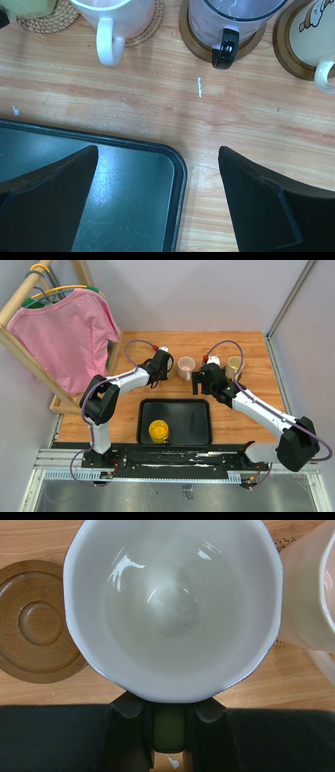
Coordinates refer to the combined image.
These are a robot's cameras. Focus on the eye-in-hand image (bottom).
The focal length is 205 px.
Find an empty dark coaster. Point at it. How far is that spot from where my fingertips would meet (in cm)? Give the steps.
Where the fingertips would meet: pixel (169, 673), depth ≈ 14.9 cm
Empty dark coaster: pixel (37, 623), depth ≈ 18.6 cm
Ahead = object depth - fingertip depth = 18.6 - 14.9 = 3.7 cm
Right of the fingertips ≈ -12.2 cm
Down from the fingertips ≈ -4.1 cm
Total distance = √(ahead² + right² + down²) = √(3.7² + (-12.2)² + (-4.1)²) = 13.4 cm
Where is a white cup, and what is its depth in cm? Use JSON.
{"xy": [172, 599], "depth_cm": 13.8}
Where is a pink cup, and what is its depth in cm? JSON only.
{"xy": [311, 588], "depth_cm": 10.5}
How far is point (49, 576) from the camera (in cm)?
17.8
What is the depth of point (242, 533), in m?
0.09
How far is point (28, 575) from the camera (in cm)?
17.8
